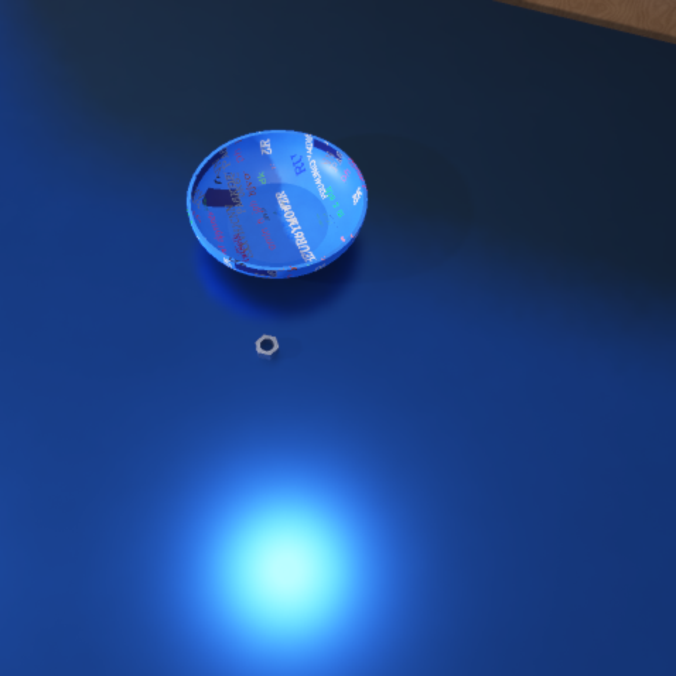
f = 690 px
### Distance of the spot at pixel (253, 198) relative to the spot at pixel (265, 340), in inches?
6in

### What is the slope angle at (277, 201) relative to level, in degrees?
0°

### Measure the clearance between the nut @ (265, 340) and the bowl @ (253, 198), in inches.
2in

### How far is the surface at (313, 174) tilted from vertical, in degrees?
57°

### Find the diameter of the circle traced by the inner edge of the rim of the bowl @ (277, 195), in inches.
6in

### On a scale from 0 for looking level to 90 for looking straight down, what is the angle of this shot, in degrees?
61°

